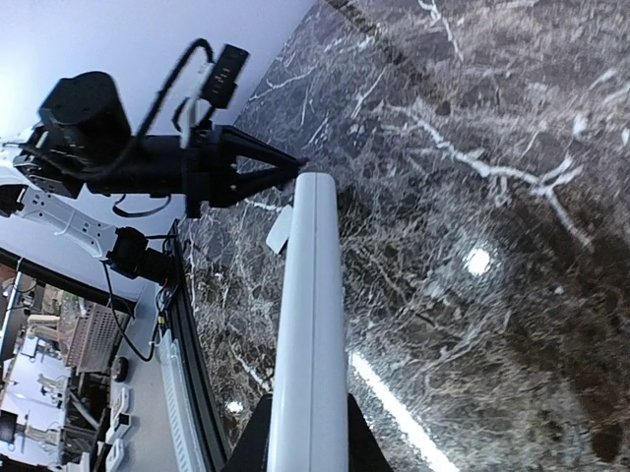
> farther from camera: point (514, 272) than point (281, 19)?
no
> farther from camera: point (31, 248) than point (403, 136)?
yes
> farther from camera: point (226, 204) than point (281, 215)?
no
> What depth does the camera see point (261, 24) at? No need to be exact.
28 in
> Quick check: how far is point (261, 24) from point (281, 19)? No need to be exact.
2 in
> what's the real distance point (31, 248) to point (281, 215)
No need to be exact.
30 in
> Length of the straight line joining point (226, 204) and point (514, 272)? No need to be exact.
10 in
